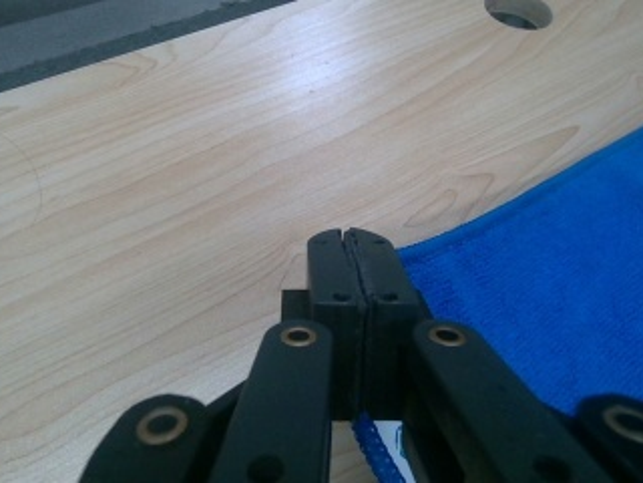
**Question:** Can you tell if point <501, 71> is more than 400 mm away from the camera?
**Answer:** No

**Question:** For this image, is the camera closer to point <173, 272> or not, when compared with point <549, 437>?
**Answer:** No

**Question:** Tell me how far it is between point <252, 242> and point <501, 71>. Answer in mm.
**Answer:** I get 200 mm.

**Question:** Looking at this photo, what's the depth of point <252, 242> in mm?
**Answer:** That's 200 mm.

